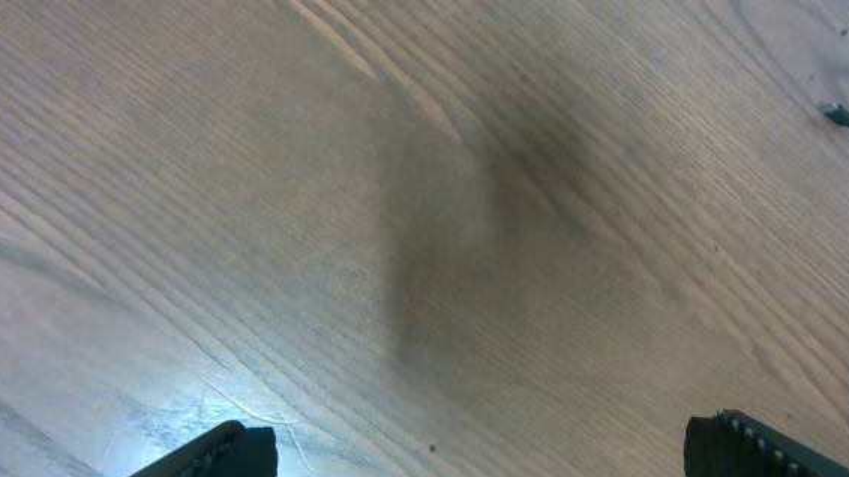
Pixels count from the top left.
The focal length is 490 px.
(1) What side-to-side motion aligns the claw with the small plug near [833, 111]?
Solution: 27.8 centimetres to the right, more or less.
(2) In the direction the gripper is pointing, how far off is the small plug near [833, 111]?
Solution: It's 32.5 centimetres.
